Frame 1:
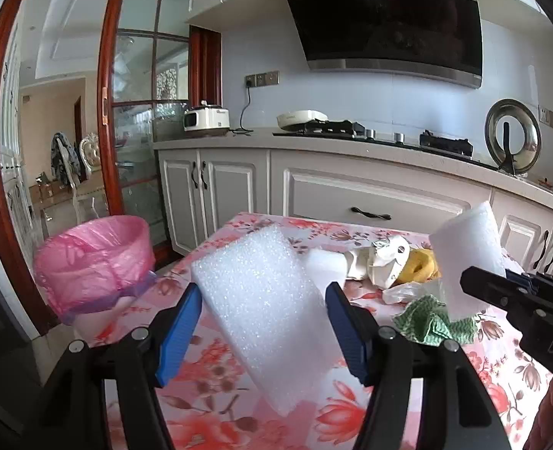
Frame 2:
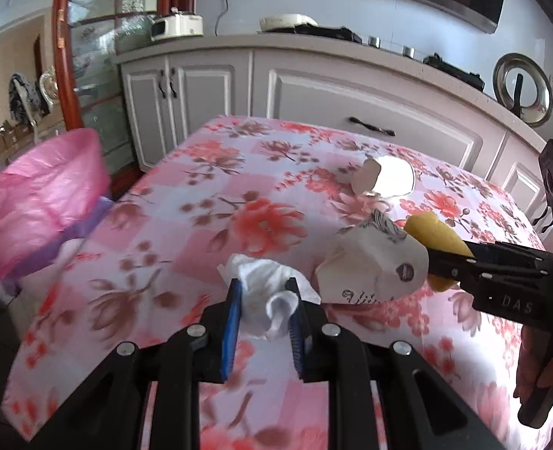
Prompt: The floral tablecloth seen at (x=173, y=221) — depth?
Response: 0.223 meters

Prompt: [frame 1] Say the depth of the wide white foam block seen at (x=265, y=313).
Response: 0.103 meters

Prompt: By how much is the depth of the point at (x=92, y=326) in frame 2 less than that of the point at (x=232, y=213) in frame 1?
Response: 0.868 meters

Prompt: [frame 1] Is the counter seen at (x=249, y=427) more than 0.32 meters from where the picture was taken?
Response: No

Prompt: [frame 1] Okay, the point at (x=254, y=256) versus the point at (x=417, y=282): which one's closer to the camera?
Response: The point at (x=254, y=256)

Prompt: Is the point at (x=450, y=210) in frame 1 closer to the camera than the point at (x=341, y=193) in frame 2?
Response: No

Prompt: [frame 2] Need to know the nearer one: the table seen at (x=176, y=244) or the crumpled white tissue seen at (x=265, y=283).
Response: The crumpled white tissue

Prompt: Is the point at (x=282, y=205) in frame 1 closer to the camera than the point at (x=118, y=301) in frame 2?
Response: No

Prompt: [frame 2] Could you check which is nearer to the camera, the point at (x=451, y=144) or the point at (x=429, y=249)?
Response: The point at (x=429, y=249)

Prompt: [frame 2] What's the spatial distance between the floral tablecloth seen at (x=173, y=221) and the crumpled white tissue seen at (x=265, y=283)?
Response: 0.149 meters

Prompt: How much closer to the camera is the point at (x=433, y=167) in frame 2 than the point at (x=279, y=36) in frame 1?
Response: 0.713 meters

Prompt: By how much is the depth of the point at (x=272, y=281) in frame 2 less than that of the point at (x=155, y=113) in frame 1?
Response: 1.129 meters

